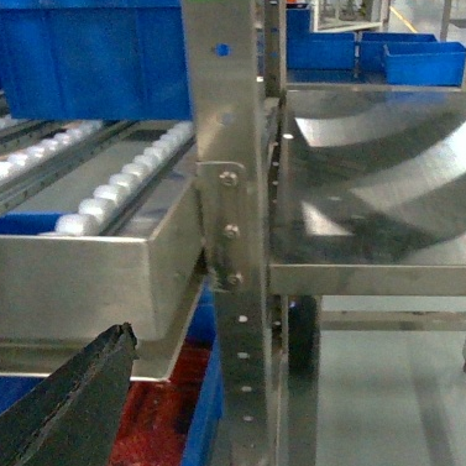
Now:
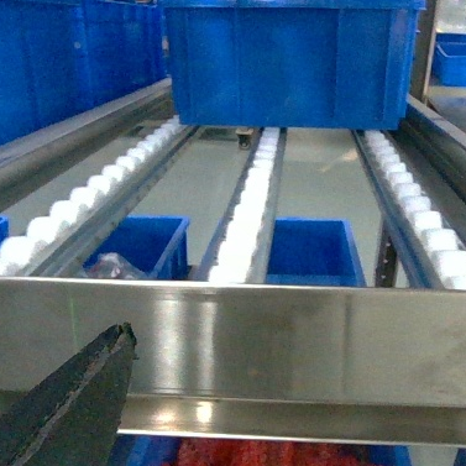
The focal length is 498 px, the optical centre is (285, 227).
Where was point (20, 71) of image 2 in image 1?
out of view
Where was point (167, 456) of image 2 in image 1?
out of view
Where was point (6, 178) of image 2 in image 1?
out of view
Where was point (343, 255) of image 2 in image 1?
hidden
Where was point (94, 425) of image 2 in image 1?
on the gripper
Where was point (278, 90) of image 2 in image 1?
[94, 84]
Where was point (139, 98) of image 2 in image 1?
out of view
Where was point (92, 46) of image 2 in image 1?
out of view
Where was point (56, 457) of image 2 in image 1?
on the gripper
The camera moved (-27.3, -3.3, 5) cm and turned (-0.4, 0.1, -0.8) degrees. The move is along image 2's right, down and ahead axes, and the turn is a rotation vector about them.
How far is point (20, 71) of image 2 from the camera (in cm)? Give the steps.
Same point in image 1: out of view, so can't triangulate
Depth by eye ≈ 56.2 cm
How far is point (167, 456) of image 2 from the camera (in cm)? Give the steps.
Same point in image 1: out of view, so can't triangulate
Depth by eye ≈ 70.4 cm
